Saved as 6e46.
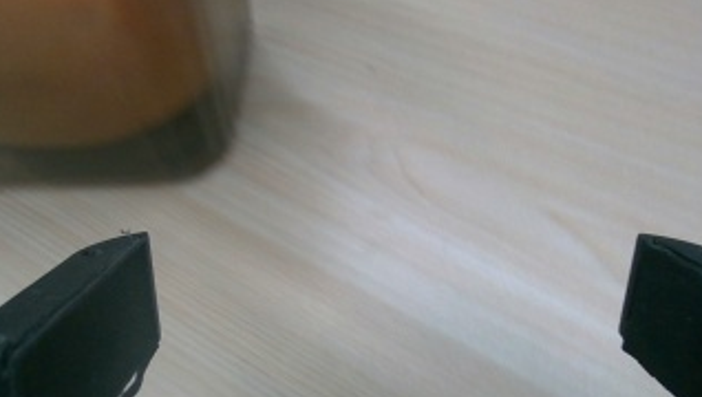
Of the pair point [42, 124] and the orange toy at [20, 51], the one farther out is point [42, 124].
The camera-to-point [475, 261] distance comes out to 19.4 centimeters.
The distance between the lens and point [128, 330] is 7.5 centimeters.
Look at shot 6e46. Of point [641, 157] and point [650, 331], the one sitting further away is point [641, 157].
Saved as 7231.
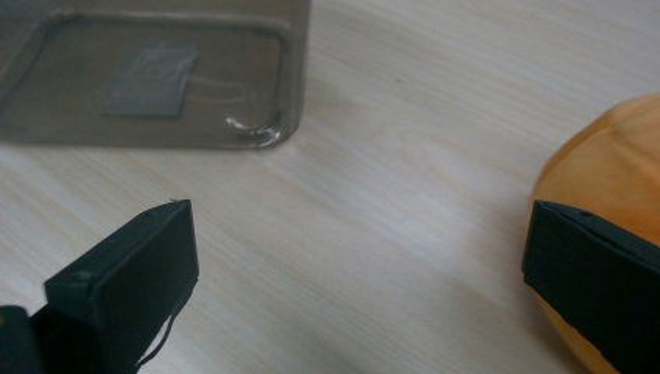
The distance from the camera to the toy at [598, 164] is 12.6 centimeters.
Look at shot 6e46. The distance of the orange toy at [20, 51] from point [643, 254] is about 19.2 centimeters.
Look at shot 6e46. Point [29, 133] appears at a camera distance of 19.7 centimeters.
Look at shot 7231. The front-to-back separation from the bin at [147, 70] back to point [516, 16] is 6.0 centimeters.
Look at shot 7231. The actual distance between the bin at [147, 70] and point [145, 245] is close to 20.7 centimeters.
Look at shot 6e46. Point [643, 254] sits 7.9 centimeters from the camera.
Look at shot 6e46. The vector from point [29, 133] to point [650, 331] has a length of 22.3 centimeters.
